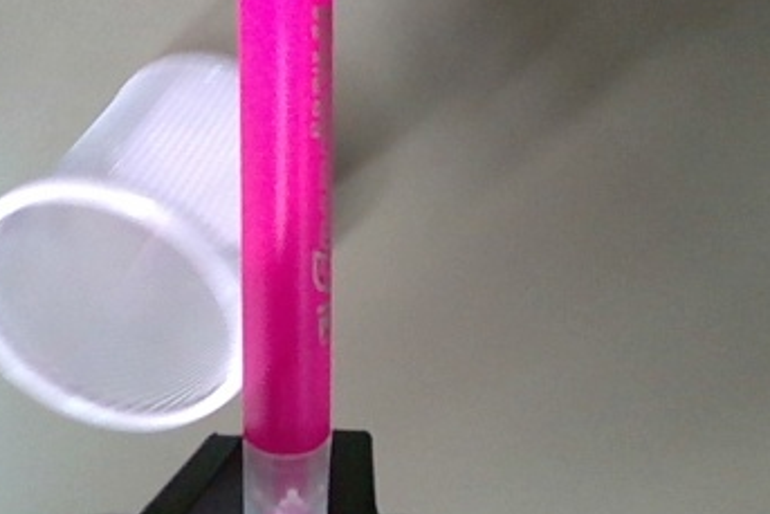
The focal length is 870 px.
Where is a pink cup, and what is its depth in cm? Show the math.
Location: (111, 281)
Edges: (95, 123), (99, 426)
Size in pixels = √((99 - 95)² + (426 - 123)²) = 303 px
Real size ≈ 9.7 cm
Depth = focal length × real size / size in pixels = 870 × 9.7 / 303 = 27.9 cm
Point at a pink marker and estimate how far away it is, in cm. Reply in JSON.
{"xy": [283, 257], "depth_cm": 13.9}
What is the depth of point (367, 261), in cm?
33.4
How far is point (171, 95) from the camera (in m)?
0.283
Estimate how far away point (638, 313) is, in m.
0.323
